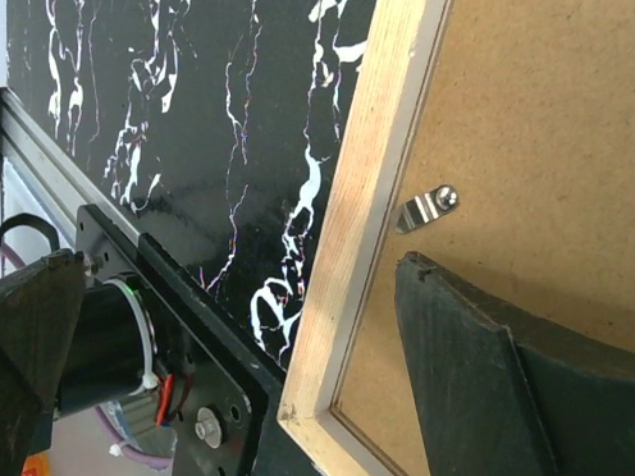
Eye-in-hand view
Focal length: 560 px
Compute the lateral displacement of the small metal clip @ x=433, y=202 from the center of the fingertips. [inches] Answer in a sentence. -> The left-right offset of the small metal clip @ x=433, y=202 with respect to the end effector is 2.1 inches to the right.
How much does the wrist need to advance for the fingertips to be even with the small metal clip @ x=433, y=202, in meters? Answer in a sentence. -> The axial distance from the jaws to the small metal clip @ x=433, y=202 is 0.011 meters.
